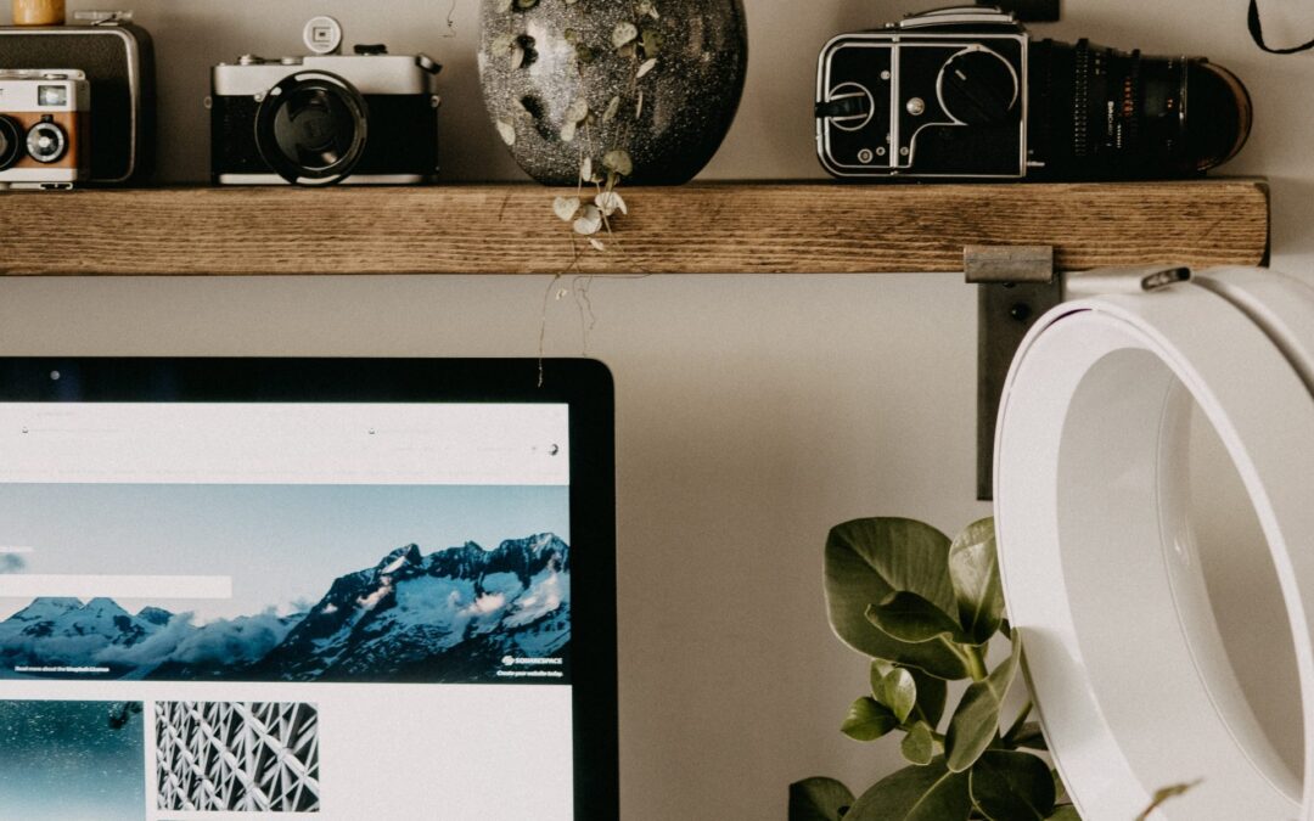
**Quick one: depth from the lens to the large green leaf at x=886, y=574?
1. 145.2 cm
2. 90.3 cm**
2

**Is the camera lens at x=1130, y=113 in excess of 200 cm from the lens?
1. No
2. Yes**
1

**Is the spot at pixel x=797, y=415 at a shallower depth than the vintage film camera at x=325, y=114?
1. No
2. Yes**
1

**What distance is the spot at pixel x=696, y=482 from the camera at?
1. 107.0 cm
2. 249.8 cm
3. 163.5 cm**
1

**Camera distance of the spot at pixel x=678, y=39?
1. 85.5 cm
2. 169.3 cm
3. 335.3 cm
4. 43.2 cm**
1

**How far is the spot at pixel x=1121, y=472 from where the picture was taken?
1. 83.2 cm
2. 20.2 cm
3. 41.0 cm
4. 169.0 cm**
1

